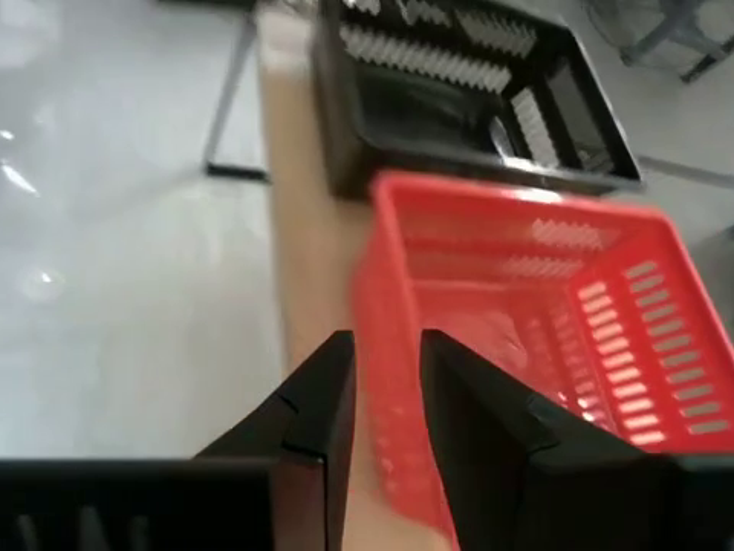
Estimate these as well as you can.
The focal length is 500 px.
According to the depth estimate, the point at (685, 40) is 2846 millimetres from the camera.
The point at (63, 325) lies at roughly 285 millimetres from the camera.
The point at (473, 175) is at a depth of 199 millimetres.
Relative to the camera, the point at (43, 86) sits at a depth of 344 millimetres.
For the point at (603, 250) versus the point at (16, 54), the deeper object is the point at (16, 54).
